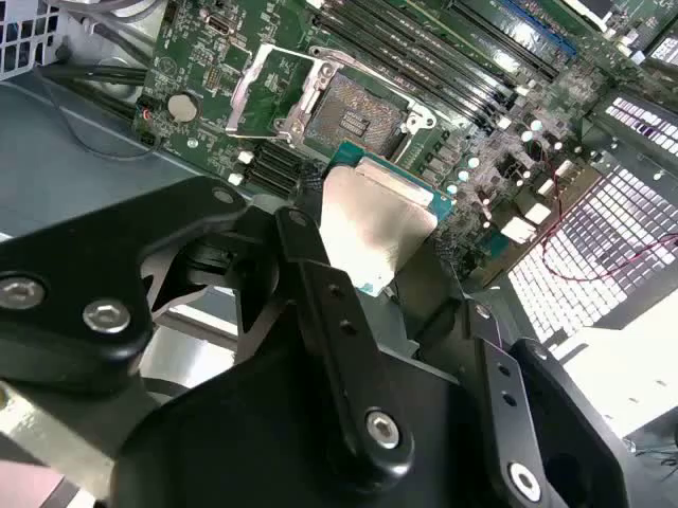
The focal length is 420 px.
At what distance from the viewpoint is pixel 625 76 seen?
241 mm

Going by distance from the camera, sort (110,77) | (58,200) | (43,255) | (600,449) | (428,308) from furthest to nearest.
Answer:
(110,77)
(58,200)
(428,308)
(600,449)
(43,255)

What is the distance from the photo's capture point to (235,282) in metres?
0.11

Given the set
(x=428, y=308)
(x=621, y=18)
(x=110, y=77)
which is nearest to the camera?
(x=428, y=308)

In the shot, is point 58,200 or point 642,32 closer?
point 58,200

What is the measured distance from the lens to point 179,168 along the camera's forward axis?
1.042 ft

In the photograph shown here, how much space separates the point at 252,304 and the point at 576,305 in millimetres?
239

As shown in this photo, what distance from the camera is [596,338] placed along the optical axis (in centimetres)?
23.7

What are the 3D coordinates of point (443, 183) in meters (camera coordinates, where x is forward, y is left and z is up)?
(0.334, -0.084, 0.054)

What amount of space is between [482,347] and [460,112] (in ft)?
0.79

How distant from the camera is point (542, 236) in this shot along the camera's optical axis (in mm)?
320

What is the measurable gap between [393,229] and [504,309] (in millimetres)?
202

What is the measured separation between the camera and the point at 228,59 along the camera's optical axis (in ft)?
0.93

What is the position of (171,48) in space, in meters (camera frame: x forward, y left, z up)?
(0.281, 0.112, 0.137)

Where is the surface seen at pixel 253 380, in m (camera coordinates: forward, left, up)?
(0.067, 0.013, -0.020)

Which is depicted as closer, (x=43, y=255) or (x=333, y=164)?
(x=43, y=255)

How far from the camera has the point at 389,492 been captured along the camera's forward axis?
6.1 cm

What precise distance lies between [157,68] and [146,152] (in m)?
0.06

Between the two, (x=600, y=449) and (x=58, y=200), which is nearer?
(x=600, y=449)

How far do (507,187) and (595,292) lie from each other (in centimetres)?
10.9

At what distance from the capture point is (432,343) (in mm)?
122

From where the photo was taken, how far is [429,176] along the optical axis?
324mm

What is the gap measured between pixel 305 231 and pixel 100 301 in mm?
53
